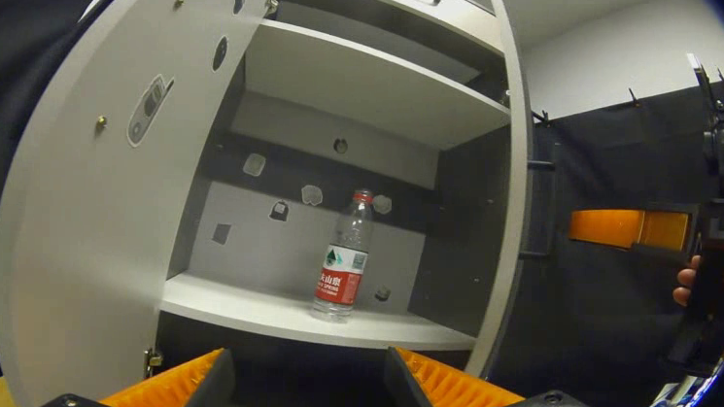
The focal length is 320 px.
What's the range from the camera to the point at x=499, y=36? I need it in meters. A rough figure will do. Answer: 0.51m.
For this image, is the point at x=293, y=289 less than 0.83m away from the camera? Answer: Yes.
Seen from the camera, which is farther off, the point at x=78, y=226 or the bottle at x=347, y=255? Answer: The bottle at x=347, y=255.
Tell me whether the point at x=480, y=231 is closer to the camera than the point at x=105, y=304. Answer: No.
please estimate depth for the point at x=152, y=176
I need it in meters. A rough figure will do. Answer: 0.20m.
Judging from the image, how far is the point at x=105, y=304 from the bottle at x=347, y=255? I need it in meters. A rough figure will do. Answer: 0.32m.
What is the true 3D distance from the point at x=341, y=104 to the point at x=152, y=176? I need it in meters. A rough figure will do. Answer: 0.45m.
